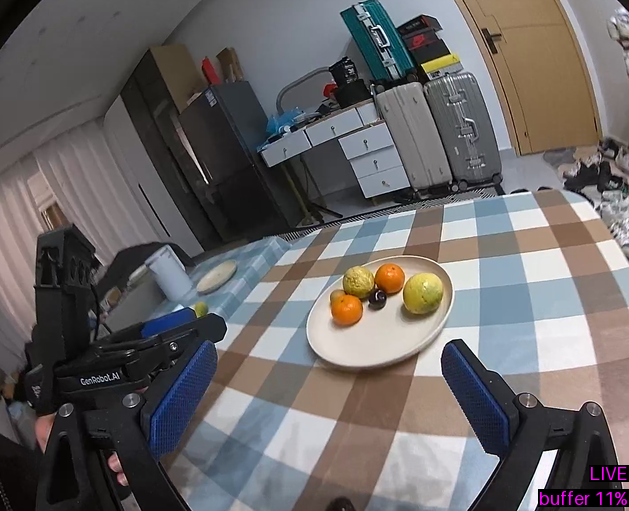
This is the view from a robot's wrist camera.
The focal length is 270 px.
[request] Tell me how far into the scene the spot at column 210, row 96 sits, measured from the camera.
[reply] approx. 1.83 meters
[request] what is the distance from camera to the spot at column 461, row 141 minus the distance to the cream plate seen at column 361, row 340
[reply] approx. 1.08 meters
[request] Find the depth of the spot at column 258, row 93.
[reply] approx. 2.21 meters
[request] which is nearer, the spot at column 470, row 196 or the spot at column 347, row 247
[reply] the spot at column 347, row 247
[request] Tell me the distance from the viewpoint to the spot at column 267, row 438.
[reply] approx. 0.26 meters
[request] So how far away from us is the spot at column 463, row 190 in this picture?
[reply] approx. 1.56 meters
